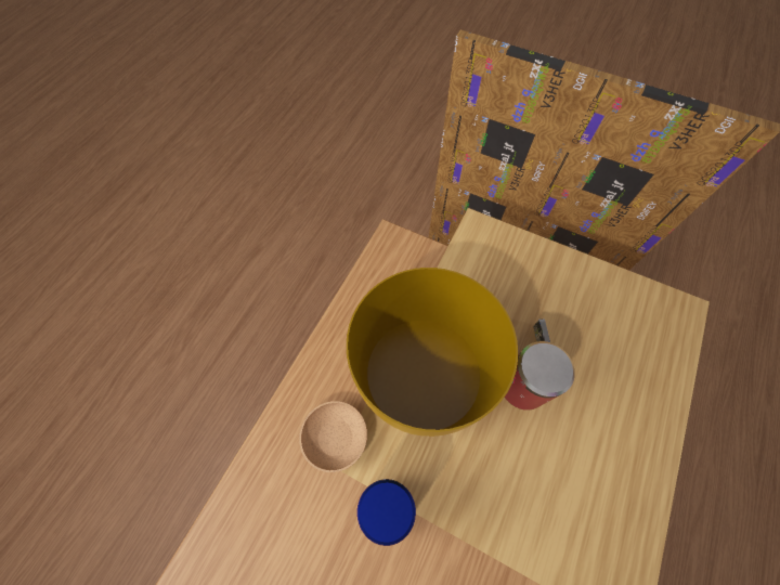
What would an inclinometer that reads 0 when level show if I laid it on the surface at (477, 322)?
Around 83°.
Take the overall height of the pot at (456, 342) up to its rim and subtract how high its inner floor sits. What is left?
Around 147 mm.
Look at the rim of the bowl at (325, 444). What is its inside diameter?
Around 91 mm.
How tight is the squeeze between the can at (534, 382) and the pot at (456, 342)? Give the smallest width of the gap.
Around 14 mm.
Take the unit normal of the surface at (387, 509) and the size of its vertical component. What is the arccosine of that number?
Around 0°.
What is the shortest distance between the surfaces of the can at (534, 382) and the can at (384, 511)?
Around 197 mm.
